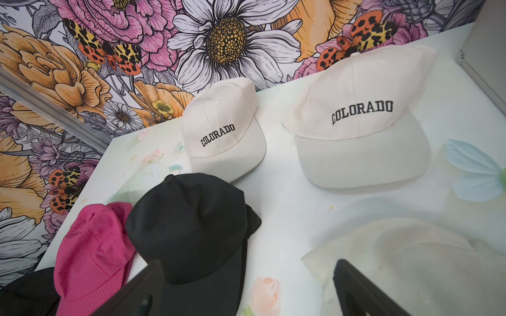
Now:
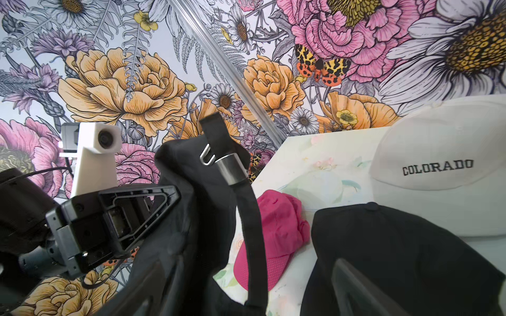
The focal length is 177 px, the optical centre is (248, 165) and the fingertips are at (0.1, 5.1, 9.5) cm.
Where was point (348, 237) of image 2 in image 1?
[151, 216]
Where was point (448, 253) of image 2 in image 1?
[216, 192]
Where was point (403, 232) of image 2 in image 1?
[189, 190]
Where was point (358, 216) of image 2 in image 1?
[159, 192]
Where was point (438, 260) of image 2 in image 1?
[211, 200]
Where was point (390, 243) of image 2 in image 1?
[180, 203]
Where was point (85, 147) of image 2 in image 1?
out of view
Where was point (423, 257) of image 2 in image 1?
[202, 203]
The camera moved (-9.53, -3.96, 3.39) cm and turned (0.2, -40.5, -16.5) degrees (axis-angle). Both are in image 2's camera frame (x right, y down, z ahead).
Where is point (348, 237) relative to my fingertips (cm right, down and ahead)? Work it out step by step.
Same point in image 1: (151, 216)
Lens distortion: small
Corrected for the turn = (151, 216) rotated by (-0.2, 40.5, 16.5) degrees = (274, 201)
Parallax in x = 274 − 348 = -74 px
Pixels from centre = 274 − 248 = 26 px
Depth = (focal length × move right − pixels from centre × move ahead) ÷ parallax = (177 × (-9.53) − 26 × 3.39) ÷ (-74) = (-1686.81 − 88.14) ÷ (-74) = -1774.95 ÷ (-74) = 24.0 cm
Right of the camera ≈ 13.6 cm
Down from the camera ≈ 9.2 cm
From the fingertips = (right, down, depth) − fingertips = (13.6, 9.2, 24.0) − (0.1, 5.1, 9.5) = (13.5, 4.1, 14.5) cm
If I closed now, would that point be between the fingertips? no
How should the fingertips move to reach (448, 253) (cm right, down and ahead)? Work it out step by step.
Same point in image 1: (216, 192)
Lens distortion: small
Corrected for the turn = (216, 192) rotated by (-0.2, 40.5, 16.5) degrees = (341, 205)
Parallax in x = 341 − 448 = -107 px
Pixels from centre = 341 − 248 = 93 px
Depth = (focal length × move right − pixels from centre × move ahead) ÷ parallax = (177 × (-9.53) − 93 × 3.39) ÷ (-107) = (-1686.81 − 315.27) ÷ (-107) = -2002.08 ÷ (-107) = 18.7 cm
Right of the camera ≈ 21.3 cm
Down from the camera ≈ 8.7 cm
From the fingertips = (right, down, depth) − fingertips = (21.3, 8.7, 18.7) − (0.1, 5.1, 9.5) = (21.2, 3.6, 9.2) cm
If I closed now, would that point be between the fingertips? no
